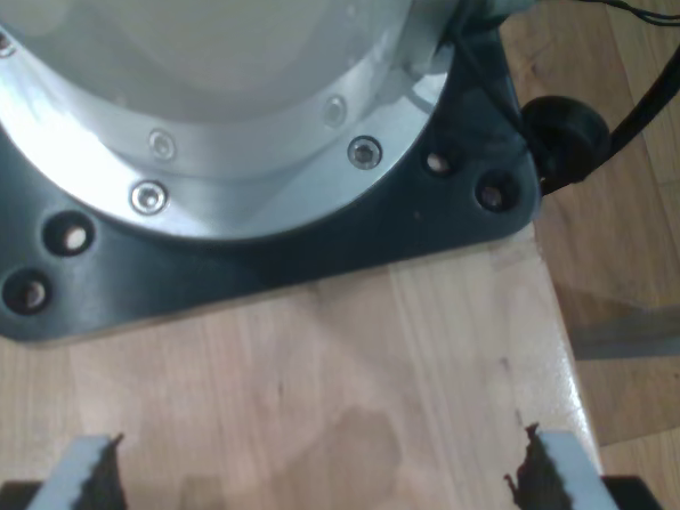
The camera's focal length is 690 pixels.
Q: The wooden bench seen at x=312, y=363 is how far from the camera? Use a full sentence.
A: The distance from the camera to the wooden bench seen at x=312, y=363 comes out to 186 millimetres.
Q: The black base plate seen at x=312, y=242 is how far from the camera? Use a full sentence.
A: The distance from the camera to the black base plate seen at x=312, y=242 comes out to 166 millimetres.
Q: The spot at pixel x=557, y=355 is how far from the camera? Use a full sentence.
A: The distance from the camera to the spot at pixel x=557, y=355 comes out to 192 millimetres.
